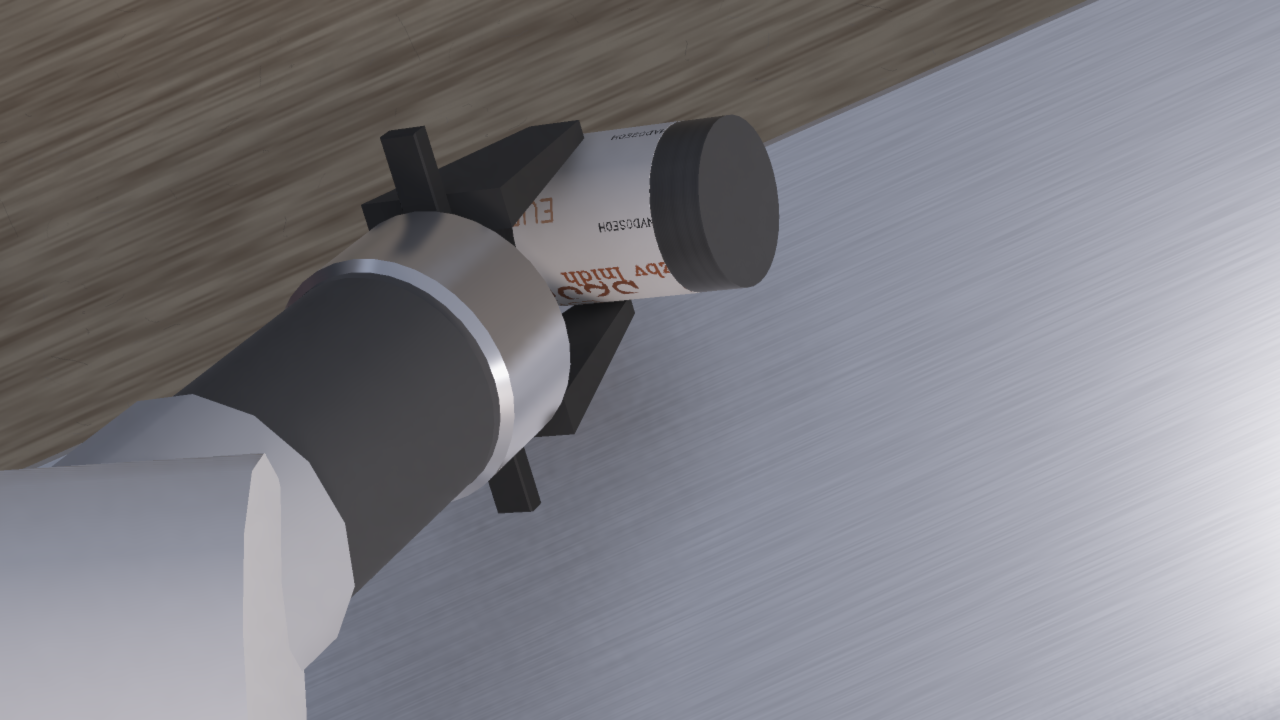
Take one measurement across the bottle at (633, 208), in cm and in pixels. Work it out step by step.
Actual size: about 4.7 cm
Edge pixels: (625, 128), (644, 297)
Size in the image = sqrt((644 - 625)^2 + (297 - 128)^2) = 170 px
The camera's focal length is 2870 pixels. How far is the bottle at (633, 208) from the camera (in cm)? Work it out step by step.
Distance = focal length * actual size / size in the image = 2870 * 4.7 / 170 = 79.3 cm
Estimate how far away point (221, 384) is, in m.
0.653
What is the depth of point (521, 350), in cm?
70.9
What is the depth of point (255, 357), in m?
0.665
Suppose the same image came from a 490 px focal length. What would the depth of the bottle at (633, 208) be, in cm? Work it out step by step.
Distance = focal length * actual size / size in the image = 490 * 4.7 / 170 = 13.5 cm
